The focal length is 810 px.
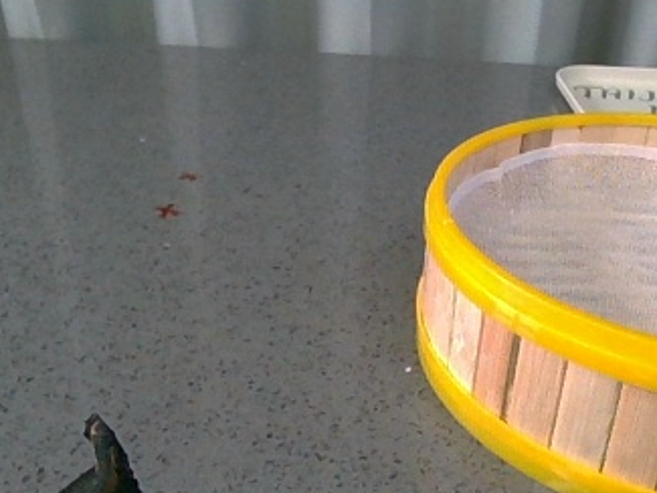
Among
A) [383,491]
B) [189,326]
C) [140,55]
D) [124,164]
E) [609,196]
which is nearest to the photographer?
[383,491]

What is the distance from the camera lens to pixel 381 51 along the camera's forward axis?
750 millimetres

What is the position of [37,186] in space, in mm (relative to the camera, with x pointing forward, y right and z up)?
(485, -168, 34)

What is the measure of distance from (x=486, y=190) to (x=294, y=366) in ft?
0.401

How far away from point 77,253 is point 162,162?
0.124 metres

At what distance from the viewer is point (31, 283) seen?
1.261ft

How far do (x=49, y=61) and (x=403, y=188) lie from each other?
0.397m

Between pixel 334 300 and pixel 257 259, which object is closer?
pixel 334 300

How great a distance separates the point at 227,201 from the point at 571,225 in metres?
0.196

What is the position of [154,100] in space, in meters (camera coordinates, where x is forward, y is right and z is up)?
(0.639, -0.131, 0.111)

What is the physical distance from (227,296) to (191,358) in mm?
51

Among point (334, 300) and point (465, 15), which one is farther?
point (465, 15)

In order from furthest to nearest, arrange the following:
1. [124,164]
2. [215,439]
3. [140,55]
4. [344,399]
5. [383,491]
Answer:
[140,55]
[124,164]
[344,399]
[215,439]
[383,491]

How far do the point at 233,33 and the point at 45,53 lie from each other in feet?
0.552

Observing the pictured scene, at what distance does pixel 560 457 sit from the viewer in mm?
254

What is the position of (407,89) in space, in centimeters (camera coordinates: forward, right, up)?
(67.7, 6.6, 12.9)

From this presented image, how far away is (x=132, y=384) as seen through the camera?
1.033 ft

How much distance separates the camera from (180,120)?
23.36 inches

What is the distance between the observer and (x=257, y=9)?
759 millimetres

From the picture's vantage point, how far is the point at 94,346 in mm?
338

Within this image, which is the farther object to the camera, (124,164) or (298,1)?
(298,1)

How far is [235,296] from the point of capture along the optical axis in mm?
374

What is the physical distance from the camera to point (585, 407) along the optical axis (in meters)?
0.242
